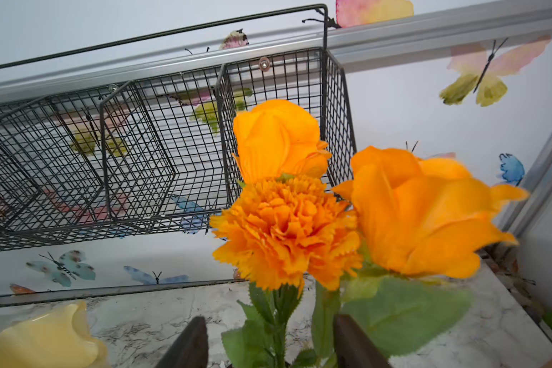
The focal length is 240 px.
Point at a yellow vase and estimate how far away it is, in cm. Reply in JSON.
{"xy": [42, 367], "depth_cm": 25.0}
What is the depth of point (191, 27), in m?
0.249
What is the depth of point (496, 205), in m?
0.092
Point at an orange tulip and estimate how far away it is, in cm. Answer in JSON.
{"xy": [425, 209], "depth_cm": 9.4}
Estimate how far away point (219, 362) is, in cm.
40.3
